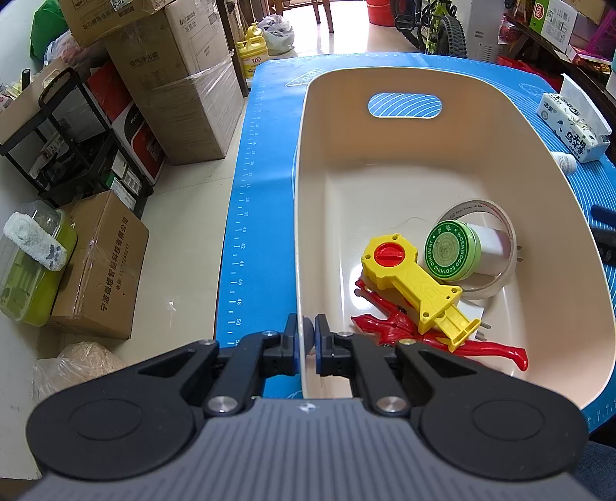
**Question:** Give the pixel coordinates of a yellow launcher.
**Answer:** column 416, row 281

**Question:** Point to a green tin, then give the depth in metres.
**Answer:** column 452, row 250, 0.215 meters

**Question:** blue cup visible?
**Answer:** no

